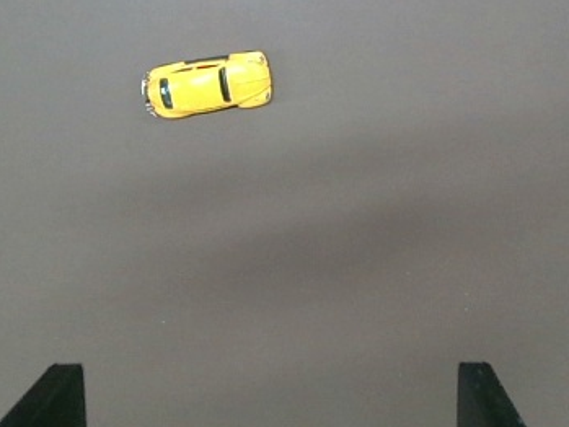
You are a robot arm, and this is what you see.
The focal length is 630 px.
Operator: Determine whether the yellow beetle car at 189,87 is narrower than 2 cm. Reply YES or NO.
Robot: NO
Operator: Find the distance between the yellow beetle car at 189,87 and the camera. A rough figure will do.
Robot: Approximately 21 in.
